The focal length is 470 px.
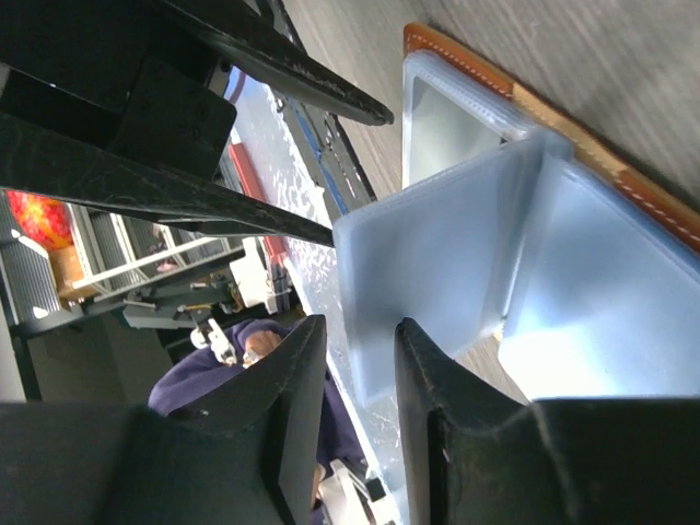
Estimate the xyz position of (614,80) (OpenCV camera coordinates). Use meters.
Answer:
(0.060, -0.041, 0.104)

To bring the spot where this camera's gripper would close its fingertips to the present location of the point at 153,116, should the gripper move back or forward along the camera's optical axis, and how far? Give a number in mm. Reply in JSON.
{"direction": "forward", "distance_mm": 37}

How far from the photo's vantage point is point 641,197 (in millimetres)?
102

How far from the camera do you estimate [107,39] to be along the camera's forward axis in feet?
0.529

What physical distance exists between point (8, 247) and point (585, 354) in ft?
15.356

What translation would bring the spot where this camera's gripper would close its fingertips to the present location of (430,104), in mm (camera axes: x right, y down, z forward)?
(26, -75, 17)

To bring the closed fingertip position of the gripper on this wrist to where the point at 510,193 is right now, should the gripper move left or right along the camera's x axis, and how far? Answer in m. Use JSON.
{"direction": "right", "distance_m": 0.041}

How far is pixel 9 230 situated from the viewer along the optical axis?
12.835 feet

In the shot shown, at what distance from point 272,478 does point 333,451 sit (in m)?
1.072

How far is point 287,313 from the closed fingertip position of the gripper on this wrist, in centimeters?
106.4

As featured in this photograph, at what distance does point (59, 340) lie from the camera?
12.937 ft

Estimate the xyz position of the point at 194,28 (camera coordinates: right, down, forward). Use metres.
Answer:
(-0.052, -0.078, 0.161)

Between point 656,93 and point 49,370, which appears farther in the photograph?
point 49,370

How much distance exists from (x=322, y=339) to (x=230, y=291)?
101.3 cm

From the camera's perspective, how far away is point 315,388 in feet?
0.393

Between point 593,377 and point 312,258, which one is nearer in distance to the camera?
point 593,377

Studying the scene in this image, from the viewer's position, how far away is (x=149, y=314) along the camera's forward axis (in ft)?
3.321

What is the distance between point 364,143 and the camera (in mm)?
271

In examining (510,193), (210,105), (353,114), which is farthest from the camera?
(210,105)

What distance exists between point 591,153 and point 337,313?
1.438 ft

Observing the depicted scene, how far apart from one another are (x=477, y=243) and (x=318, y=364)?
0.057m

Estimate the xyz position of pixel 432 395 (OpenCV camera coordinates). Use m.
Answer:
(0.014, 0.023, 0.082)

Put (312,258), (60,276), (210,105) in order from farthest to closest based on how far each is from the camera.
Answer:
(60,276) → (312,258) → (210,105)

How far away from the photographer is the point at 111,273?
3812mm

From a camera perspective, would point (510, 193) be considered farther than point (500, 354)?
No

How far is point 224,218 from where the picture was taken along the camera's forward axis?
170mm

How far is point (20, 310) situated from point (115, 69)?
4438 mm
